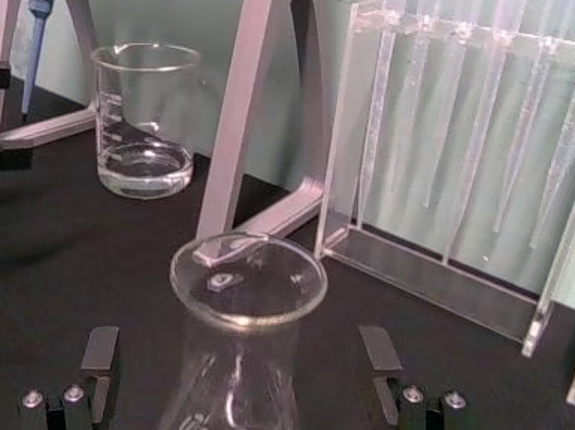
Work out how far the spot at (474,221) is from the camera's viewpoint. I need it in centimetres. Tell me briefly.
The z-distance from the camera to the spot at (474,221) is 45.1 centimetres.
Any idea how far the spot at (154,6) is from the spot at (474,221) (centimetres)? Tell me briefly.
The straight-line distance between the spot at (154,6) and the spot at (474,221) is 36.0 centimetres.
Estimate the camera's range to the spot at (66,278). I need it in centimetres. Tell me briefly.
The distance from the camera to the spot at (66,278) is 39.0 centimetres.
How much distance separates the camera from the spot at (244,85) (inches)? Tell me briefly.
The depth of the spot at (244,85) is 14.4 inches.
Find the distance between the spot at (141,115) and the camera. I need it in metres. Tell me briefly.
From the viewpoint of this photo, the spot at (141,115) is 0.460 metres away.
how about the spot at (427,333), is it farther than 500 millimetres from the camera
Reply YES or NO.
NO
